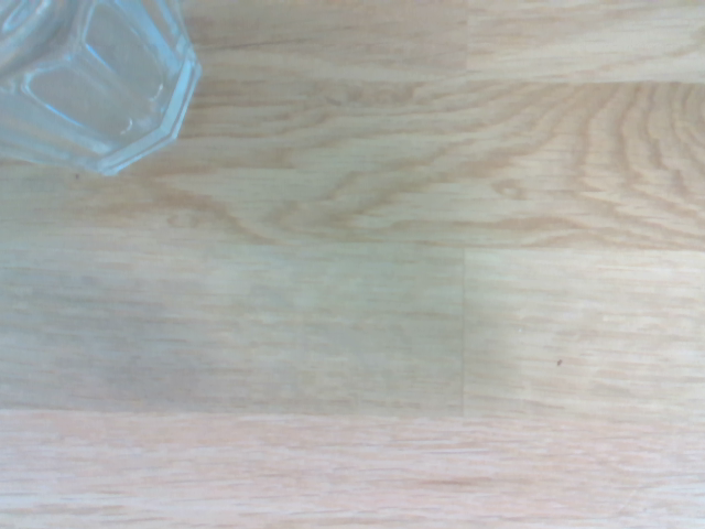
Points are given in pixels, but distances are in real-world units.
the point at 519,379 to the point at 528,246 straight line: 41 mm
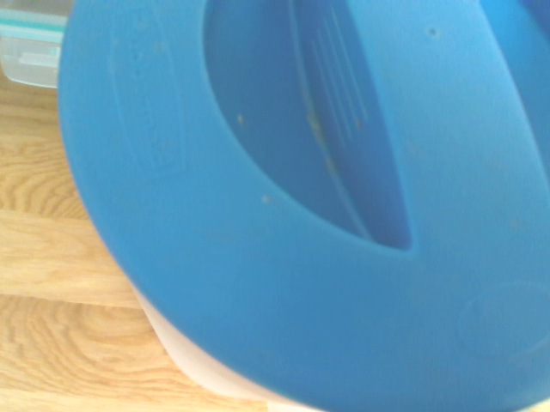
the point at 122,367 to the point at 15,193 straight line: 127 mm
